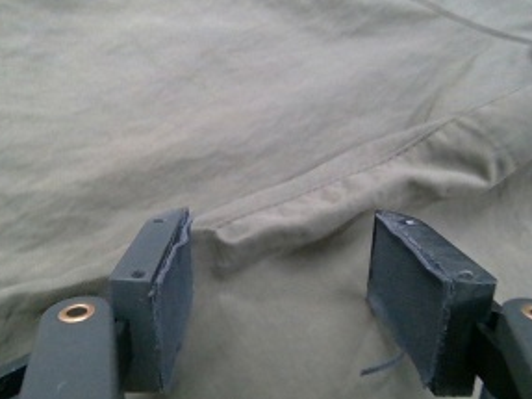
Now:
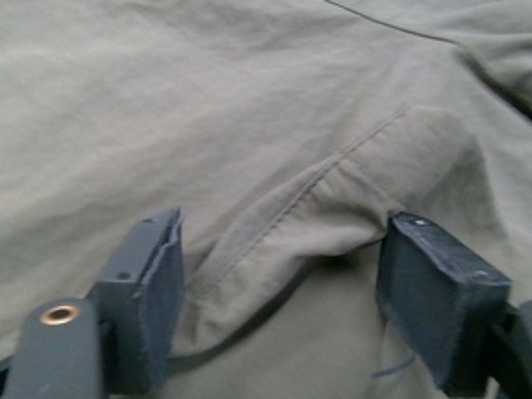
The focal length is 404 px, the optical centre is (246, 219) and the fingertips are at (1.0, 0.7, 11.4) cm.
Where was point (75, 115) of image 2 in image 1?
[191, 78]
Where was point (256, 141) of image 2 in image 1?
[350, 113]
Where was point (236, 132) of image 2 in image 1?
[334, 103]
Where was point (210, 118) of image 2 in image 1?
[312, 89]
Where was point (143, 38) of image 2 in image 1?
[247, 16]
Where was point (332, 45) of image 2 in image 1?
[416, 36]
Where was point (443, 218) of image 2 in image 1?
[528, 188]
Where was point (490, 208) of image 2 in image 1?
out of view
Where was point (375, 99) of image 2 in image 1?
[458, 86]
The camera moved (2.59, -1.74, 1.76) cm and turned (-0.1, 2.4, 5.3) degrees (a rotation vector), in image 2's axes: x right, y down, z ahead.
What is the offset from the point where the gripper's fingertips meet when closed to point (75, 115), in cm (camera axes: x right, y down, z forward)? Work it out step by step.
In image 1: (191, 78)
Lens distortion: small
Corrected for the turn = (191, 78) rotated by (0.1, -2.4, -5.3) degrees = (161, 83)
Shift in x = 161 - 75 = 86 px
Pixels from centre = 161 - 246 = -85 px
Depth = (focal length * move right - pixels from centre * move ahead) / shift = (404 * 2.59 - (-85) * 1.76) / 86 = (1046.36 - (-149.6)) / 86 = 1195.96 / 86 = 13.9 cm
Right of the camera = (x - centre x) * depth / focal length = (75 - 246) * 13.9 / 404 = -5.9 cm
Down from the camera = (y - centre y) * depth / focal length = (115 - 219) * 13.9 / 404 = -3.6 cm
From the fingertips = (right, down, depth) - fingertips = (-5.9, -3.6, 13.9) - (1.0, 0.7, 11.4) = (-6.9, -4.3, 2.5) cm
Between the fingers? no
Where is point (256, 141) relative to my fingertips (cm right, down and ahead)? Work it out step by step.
In image 1: (350, 113)
Lens distortion: small
Corrected for the turn = (350, 113) rotated by (0.1, -2.4, -5.3) degrees = (322, 105)
Shift in x = 322 - 256 = 66 px
Pixels from centre = 322 - 246 = 76 px
Depth = (focal length * move right - pixels from centre * move ahead) / shift = (404 * 2.59 - 76 * 1.76) / 66 = (1046.36 - 133.76) / 66 = 912.6 / 66 = 13.8 cm
Right of the camera = (x - centre x) * depth / focal length = (256 - 246) * 13.8 / 404 = 0.3 cm
Down from the camera = (y - centre y) * depth / focal length = (141 - 219) * 13.8 / 404 = -2.7 cm
From the fingertips = (right, down, depth) - fingertips = (0.3, -2.7, 13.8) - (1.0, 0.7, 11.4) = (-0.7, -3.4, 2.4) cm
Between the fingers? no
